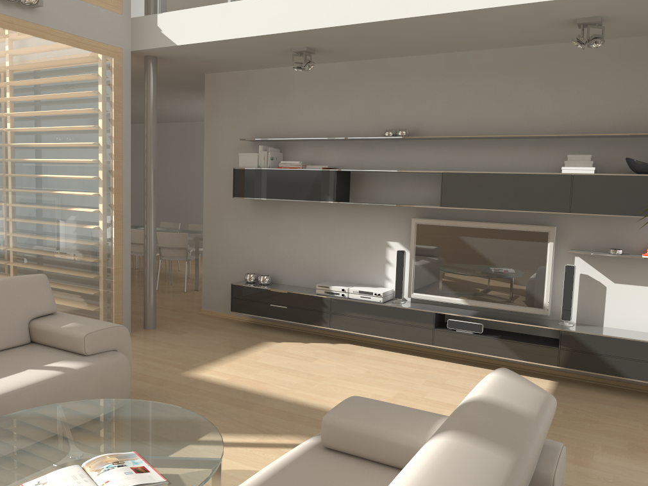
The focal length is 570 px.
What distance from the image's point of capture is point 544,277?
183 inches

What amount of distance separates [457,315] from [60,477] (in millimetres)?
3439

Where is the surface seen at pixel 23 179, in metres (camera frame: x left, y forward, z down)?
(2.38, 4.50, -0.50)

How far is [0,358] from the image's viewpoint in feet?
10.9

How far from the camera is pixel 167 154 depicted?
1173 cm

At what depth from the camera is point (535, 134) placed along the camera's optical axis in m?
4.68

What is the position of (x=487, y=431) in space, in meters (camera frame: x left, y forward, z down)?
(-0.46, 1.59, 0.53)

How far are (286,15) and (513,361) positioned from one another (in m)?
3.44

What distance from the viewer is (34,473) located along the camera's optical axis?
2164mm

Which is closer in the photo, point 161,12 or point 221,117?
point 161,12

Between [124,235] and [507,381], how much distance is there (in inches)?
170

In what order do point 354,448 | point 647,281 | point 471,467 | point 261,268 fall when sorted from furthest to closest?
point 261,268, point 647,281, point 354,448, point 471,467

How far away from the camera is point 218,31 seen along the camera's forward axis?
482 cm

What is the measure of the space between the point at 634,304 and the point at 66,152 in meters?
4.78

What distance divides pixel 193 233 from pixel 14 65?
421 cm

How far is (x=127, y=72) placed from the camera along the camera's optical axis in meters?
5.31

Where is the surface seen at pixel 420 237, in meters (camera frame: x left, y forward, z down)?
(-0.87, 5.13, -0.05)

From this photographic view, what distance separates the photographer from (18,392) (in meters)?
2.91

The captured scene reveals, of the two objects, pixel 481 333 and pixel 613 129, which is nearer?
pixel 613 129

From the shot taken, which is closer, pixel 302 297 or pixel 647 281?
pixel 647 281

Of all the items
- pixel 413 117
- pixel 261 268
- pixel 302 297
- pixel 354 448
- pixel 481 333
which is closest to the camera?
pixel 354 448

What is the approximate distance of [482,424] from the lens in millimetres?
1621

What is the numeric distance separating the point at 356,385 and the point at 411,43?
2.80 metres
